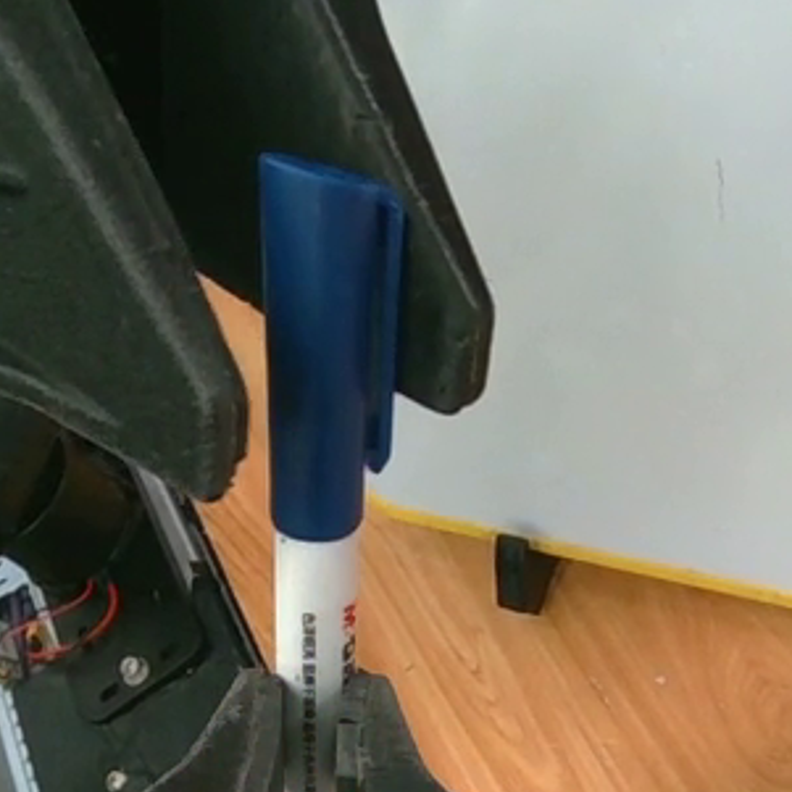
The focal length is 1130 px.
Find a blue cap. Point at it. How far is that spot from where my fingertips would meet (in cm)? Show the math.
Where the fingertips would meet: at (319, 700), depth ≈ 14.9 cm
Blue cap: at (332, 222), depth ≈ 11.1 cm
Ahead = object depth - fingertip depth = 11.1 - 14.9 = -3.8 cm
Right of the fingertips ≈ 0.3 cm
Down from the fingertips ≈ -5.2 cm
Distance = √(ahead² + right² + down²) = √((-3.8)² + 0.3² + (-5.2)²) = 6.4 cm
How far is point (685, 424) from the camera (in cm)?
38.2
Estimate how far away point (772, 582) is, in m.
0.392
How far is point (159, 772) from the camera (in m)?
0.502
